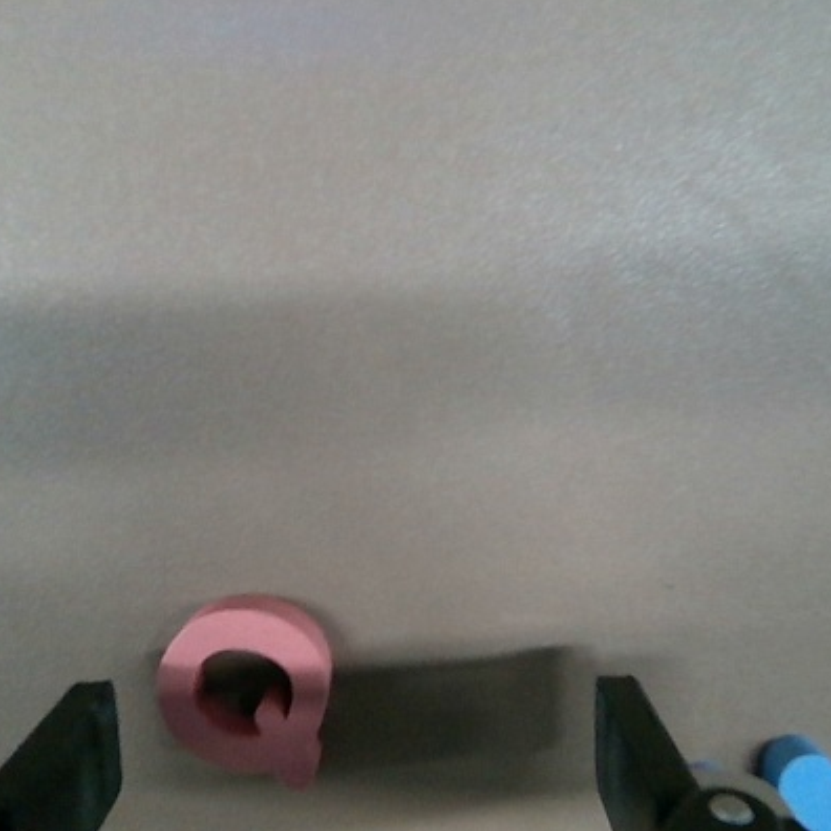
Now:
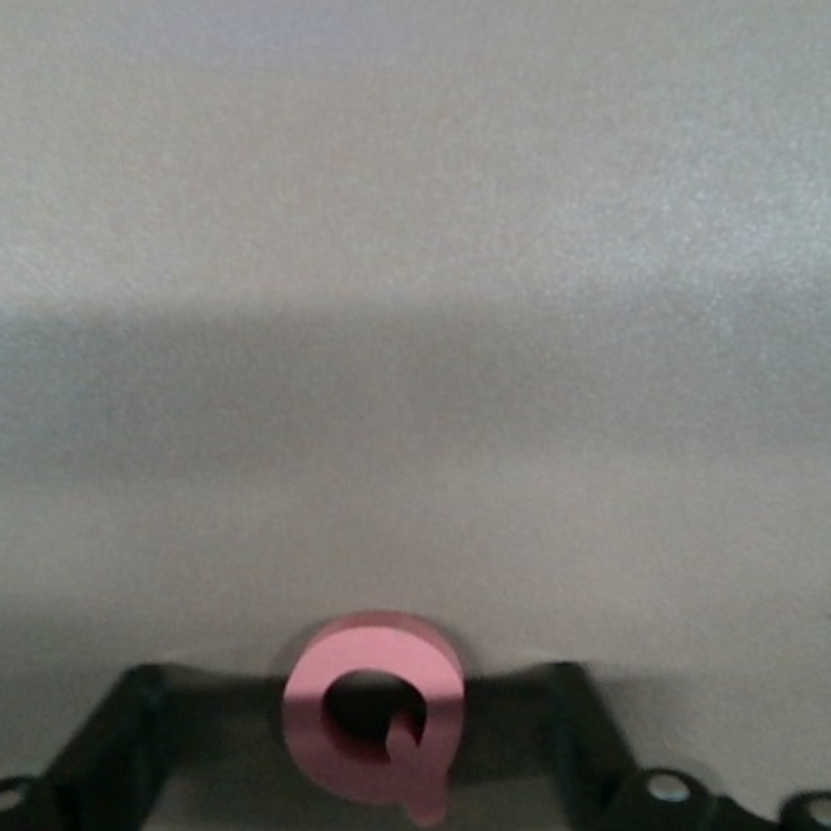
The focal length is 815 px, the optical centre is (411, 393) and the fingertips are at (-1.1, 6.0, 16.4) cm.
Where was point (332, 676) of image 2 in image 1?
[203, 655]
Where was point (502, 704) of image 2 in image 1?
[372, 677]
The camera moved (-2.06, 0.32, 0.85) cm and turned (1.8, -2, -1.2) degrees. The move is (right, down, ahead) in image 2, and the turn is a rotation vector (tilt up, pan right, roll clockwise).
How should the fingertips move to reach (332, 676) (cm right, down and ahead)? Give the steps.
Match in image 1: (203, 655)
Lens distortion: small
Corrected for the turn = (203, 655) rotated by (-1.8, 2, 1.2) degrees = (225, 677)
Shift in x = 225 - 332 = -107 px
Pixels from centre = 225 - 411 = -186 px
Depth = (focal length * move right - pixels from centre * move ahead) / shift = (815 * (-2.06) - (-186) * 0.85) / (-107) = (-1678.9 - (-158.1)) / (-107) = -1520.8 / (-107) = 14.2 cm
Right of the camera = (x - centre x) * depth / focal length = (332 - 411) * 14.2 / 815 = -1.4 cm
Down from the camera = (y - centre y) * depth / focal length = (676 - 393) * 14.2 / 815 = 4.9 cm
Offset = (right, down, depth) - fingertips = (-1.4, 4.9, 14.2) - (-1.1, 6.0, 16.4) = (-0.3, -1.1, -2.2) cm
Is that point where the fingertips would close? maybe
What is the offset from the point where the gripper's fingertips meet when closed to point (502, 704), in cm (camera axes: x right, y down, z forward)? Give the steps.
Match in image 1: (372, 677)
Lens distortion: small
Corrected for the turn = (372, 677) rotated by (-1.8, 2, 1.2) degrees = (394, 705)
Shift in x = 394 - 502 = -108 px
Pixels from centre = 394 - 411 = -17 px
Depth = (focal length * move right - pixels from centre * move ahead) / shift = (815 * (-2.06) - (-17) * 0.85) / (-108) = (-1678.9 - (-14.45)) / (-108) = -1664.45 / (-108) = 15.4 cm
Right of the camera = (x - centre x) * depth / focal length = (502 - 411) * 15.4 / 815 = 1.7 cm
Down from the camera = (y - centre y) * depth / focal length = (704 - 393) * 15.4 / 815 = 5.9 cm
Offset = (right, down, depth) - fingertips = (1.7, 5.9, 15.4) - (-1.1, 6.0, 16.4) = (2.8, -0.1, -1.0) cm
Is that point where the fingertips would close? maybe
